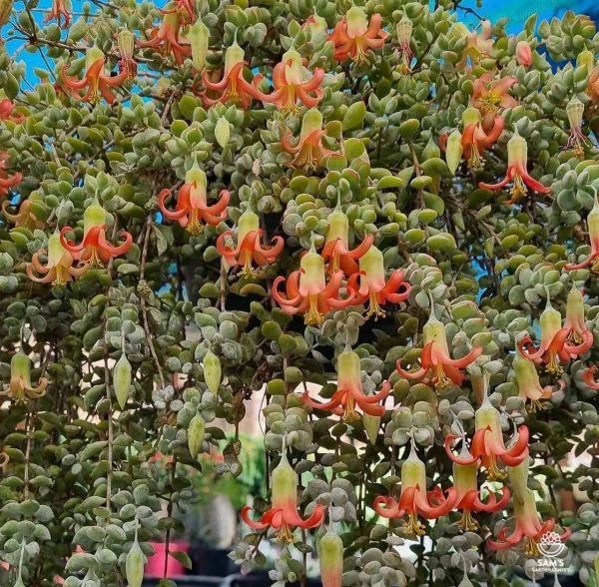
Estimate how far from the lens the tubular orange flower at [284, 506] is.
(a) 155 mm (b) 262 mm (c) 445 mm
c
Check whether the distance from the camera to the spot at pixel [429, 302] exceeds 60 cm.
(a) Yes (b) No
b
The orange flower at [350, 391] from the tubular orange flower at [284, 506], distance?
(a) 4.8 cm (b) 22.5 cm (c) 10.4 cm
a
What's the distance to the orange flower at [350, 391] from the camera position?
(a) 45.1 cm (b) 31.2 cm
a
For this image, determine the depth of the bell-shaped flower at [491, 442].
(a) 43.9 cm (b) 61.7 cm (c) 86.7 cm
a
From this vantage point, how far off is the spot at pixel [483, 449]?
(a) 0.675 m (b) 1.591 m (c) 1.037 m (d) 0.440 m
d
